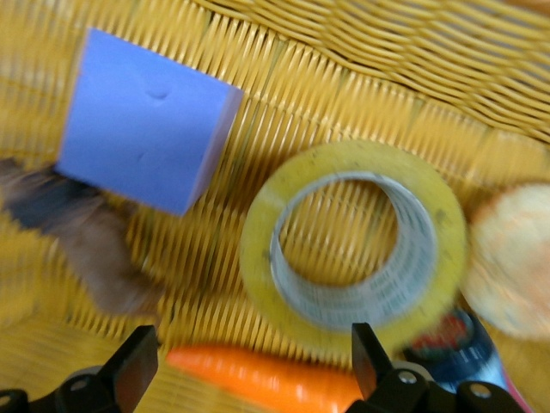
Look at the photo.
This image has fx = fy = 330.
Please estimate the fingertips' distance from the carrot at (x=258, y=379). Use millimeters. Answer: 60 mm
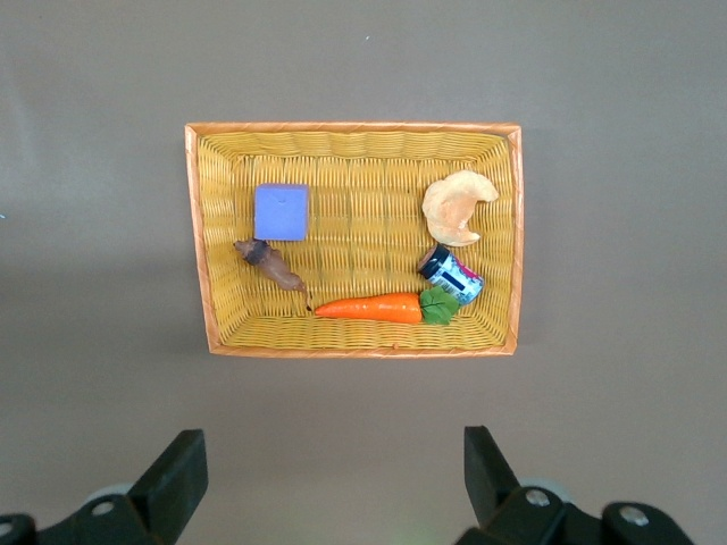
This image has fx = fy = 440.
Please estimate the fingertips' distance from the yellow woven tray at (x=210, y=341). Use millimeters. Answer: 422 mm
